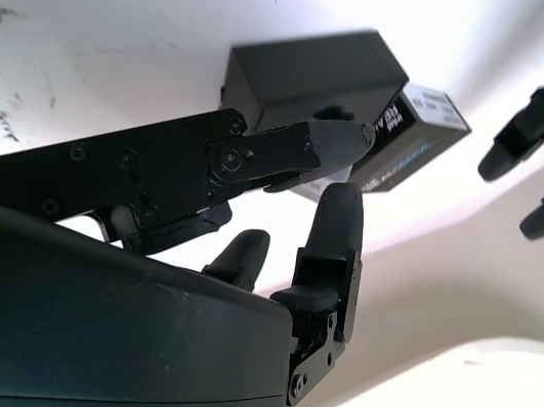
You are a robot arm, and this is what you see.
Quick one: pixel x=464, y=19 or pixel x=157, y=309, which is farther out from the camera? pixel x=464, y=19
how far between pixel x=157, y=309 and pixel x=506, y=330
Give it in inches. 51.2
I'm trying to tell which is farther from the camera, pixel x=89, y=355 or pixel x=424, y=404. pixel x=424, y=404
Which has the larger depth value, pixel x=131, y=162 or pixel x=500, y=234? pixel x=500, y=234
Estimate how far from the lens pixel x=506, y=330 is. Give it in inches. 44.3
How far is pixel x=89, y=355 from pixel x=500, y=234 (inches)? 51.5
